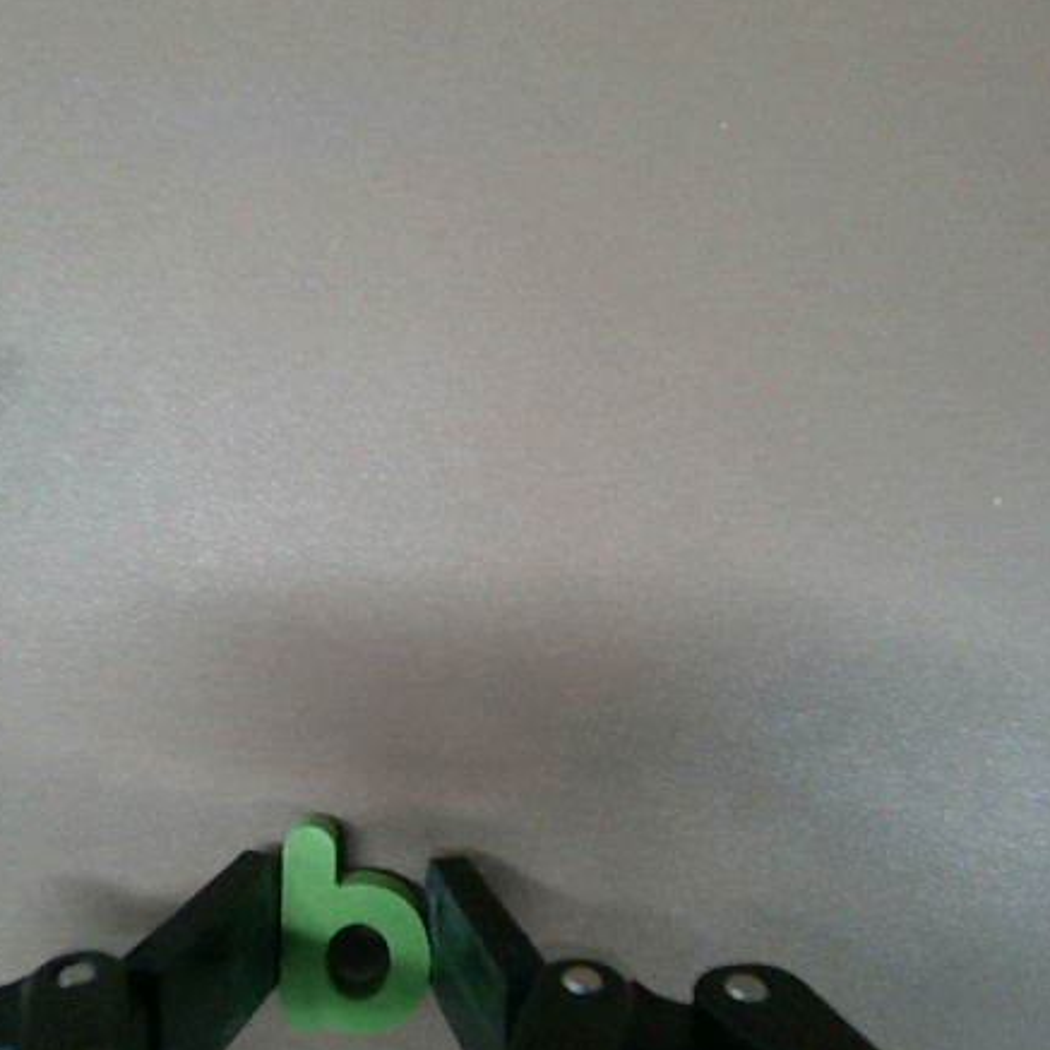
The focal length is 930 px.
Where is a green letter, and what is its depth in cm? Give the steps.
Pixel: (327, 899)
Edge pixels: (281, 923), (423, 927)
Size in pixels = sqrt((423 - 281)^2 + (927 - 923)^2) = 142 px
Physical size: about 2.3 cm
Depth = focal length * physical size / size in pixels = 930 * 2.3 / 142 = 15.1 cm
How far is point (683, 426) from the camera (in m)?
0.163
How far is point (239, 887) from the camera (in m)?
0.141
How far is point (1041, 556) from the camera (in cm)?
16.2
